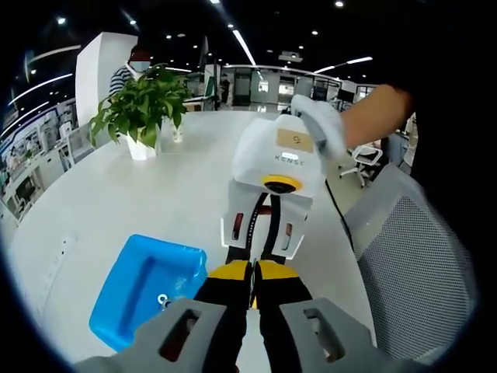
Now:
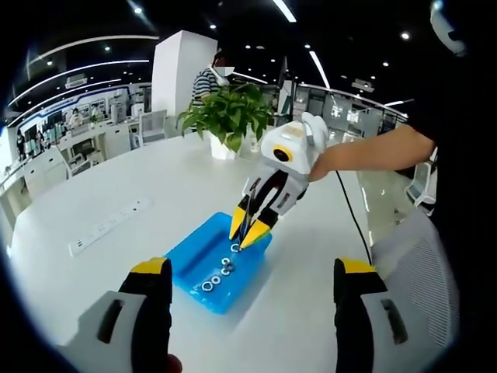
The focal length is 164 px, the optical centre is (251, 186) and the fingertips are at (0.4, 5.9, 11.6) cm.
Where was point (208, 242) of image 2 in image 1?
[137, 278]
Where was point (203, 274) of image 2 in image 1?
[144, 320]
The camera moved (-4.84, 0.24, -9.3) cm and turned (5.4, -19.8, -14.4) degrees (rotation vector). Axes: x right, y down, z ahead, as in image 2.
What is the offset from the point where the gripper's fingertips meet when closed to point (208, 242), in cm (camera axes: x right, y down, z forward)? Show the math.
Same point in image 1: (137, 278)
Lens distortion: too large to triangulate
Depth: about 30.3 cm
Right of the camera: about -8.4 cm
Down from the camera: about 11.1 cm
Offset = (right, down, depth) - fingertips = (-8.4, 11.1, 30.3) - (0.4, 5.9, 11.6) = (-8.8, 5.2, 18.7) cm
Between the fingers? no
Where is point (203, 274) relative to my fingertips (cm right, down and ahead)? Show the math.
Same point in image 1: (144, 320)
Lens distortion: too large to triangulate
Depth: about 24.5 cm
Right of the camera: about -8.3 cm
Down from the camera: about 15.2 cm
Offset = (right, down, depth) - fingertips = (-8.3, 15.2, 24.5) - (0.4, 5.9, 11.6) = (-8.7, 9.3, 12.9) cm
Between the fingers? no
